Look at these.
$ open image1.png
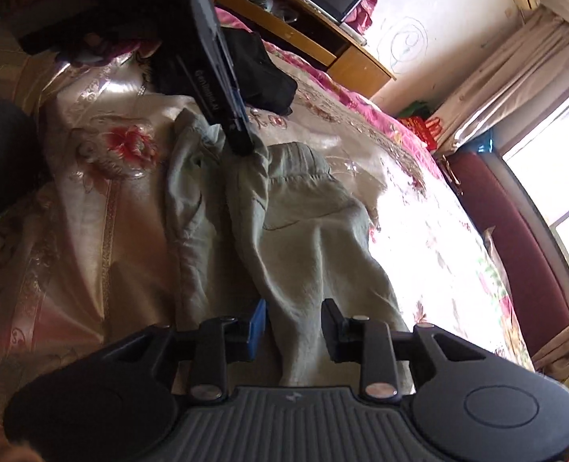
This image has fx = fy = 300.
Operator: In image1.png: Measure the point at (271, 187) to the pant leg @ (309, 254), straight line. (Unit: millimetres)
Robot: 64 millimeters.
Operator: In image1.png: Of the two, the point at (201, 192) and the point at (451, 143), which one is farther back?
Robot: The point at (451, 143).
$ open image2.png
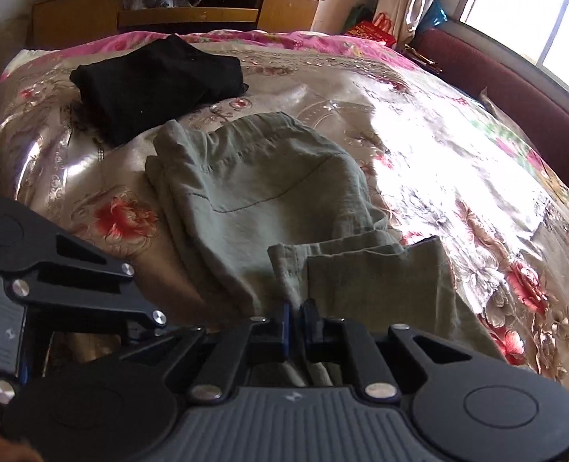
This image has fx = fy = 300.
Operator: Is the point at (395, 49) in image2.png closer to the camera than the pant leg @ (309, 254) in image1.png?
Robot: Nope.
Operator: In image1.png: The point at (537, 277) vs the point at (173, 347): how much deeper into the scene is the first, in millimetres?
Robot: 1374 millimeters.
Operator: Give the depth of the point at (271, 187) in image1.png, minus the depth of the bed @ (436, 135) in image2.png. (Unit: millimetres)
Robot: -296 millimeters.
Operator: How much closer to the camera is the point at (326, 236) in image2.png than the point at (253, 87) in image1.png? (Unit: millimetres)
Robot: 145 millimeters.
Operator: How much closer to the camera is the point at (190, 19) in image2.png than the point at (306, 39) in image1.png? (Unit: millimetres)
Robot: 175 millimeters.
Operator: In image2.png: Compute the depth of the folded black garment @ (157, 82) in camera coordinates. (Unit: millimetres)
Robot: 332 millimeters.
